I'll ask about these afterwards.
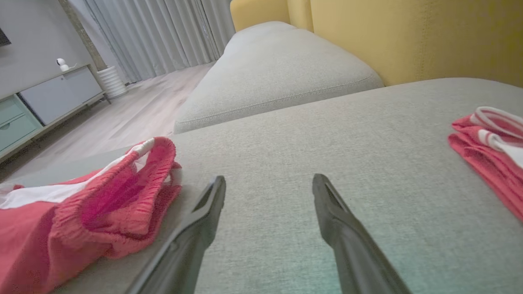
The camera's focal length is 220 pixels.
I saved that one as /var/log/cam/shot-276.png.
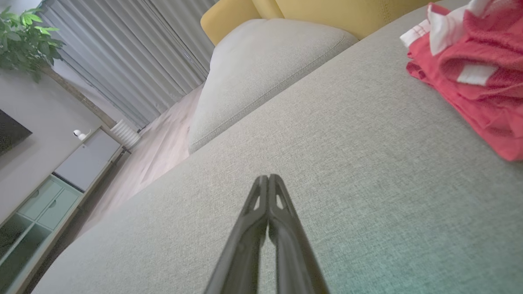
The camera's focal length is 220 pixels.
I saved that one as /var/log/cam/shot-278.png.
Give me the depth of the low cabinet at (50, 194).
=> 178.9 cm.
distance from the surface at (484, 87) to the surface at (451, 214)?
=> 8.7 cm.
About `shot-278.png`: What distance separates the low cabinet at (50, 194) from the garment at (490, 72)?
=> 259.7 cm.
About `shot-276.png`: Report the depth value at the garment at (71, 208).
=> 13.8 cm.
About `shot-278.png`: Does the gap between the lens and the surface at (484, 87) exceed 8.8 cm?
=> Yes.
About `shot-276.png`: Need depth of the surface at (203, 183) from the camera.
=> 22.2 cm.
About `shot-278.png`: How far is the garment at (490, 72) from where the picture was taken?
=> 12.9 cm.
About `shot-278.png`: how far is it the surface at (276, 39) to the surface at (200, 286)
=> 77.1 cm.
